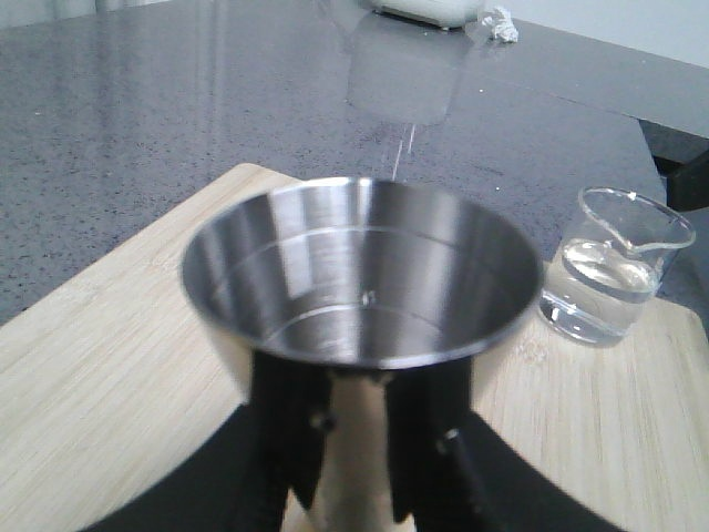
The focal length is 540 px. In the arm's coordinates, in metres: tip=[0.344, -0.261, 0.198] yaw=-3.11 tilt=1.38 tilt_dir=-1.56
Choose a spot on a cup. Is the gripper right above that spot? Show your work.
Cup: at (622, 243)
Going straight down, the gripper lands at: (353, 399)
Gap right in the picture: about 0.126 m
Gap up in the picture: about 0.129 m
Picture right, in the arm's axes = (cos(yaw), sin(yaw)) = (cos(-3.11), sin(-3.11)) = (-1.000, -0.032)
Picture up, in the arm's axes = (-sin(yaw), cos(yaw)) = (0.032, -1.000)
Move = gap right * picture right + gap up * picture up = 0.126 * (-1.000, -0.032) + 0.129 * (0.032, -1.000) = (-0.122, -0.133) m
Goal = tip + move = (0.344, -0.261) + (-0.122, -0.133) = (0.222, -0.394) m
Length of the move = sqrt((-0.122)^2 + (-0.133)^2) = 0.180 m
Lined up (within 0.02 m)? 0.180 >= 0.02, so no
